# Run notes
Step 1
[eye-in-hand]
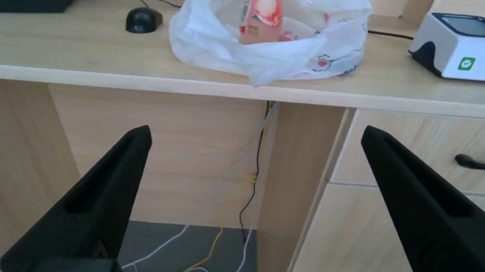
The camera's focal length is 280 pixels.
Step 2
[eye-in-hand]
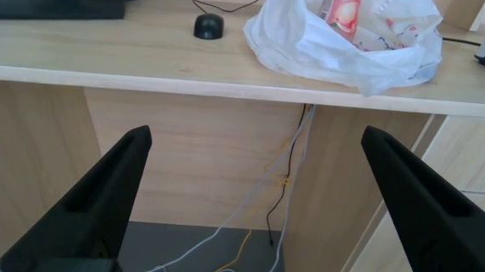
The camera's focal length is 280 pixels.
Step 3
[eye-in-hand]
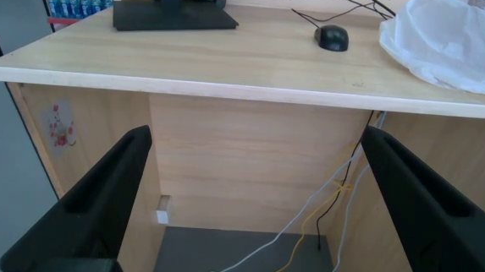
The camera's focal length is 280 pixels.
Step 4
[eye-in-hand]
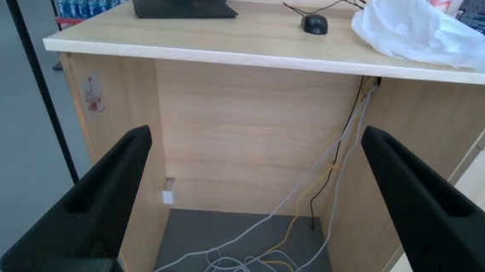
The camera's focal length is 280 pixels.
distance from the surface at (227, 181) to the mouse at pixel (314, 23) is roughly 785 millimetres
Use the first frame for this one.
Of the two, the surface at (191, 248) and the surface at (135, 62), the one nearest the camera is the surface at (135, 62).
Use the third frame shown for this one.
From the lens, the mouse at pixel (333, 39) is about 468 millimetres away.
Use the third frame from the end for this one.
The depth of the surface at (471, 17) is 647 millimetres.
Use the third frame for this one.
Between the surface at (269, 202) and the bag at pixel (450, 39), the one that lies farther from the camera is the surface at (269, 202).
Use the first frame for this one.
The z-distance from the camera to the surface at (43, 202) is 863 millimetres.
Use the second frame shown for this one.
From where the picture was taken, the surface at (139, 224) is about 1181 millimetres away.
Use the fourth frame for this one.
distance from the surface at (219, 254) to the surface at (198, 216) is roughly 199 millimetres
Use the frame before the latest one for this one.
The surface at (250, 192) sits 1068 millimetres from the camera.
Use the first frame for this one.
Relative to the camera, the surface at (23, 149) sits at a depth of 759 millimetres.
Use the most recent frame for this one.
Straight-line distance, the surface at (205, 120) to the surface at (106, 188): 926 millimetres.
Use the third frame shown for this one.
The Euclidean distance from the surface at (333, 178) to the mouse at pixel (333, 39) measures 656 millimetres.
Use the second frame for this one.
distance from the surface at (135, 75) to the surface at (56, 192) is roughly 637 millimetres
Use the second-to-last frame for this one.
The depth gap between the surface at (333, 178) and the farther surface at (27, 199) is 287 millimetres.
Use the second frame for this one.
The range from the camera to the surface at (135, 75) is 324 millimetres.
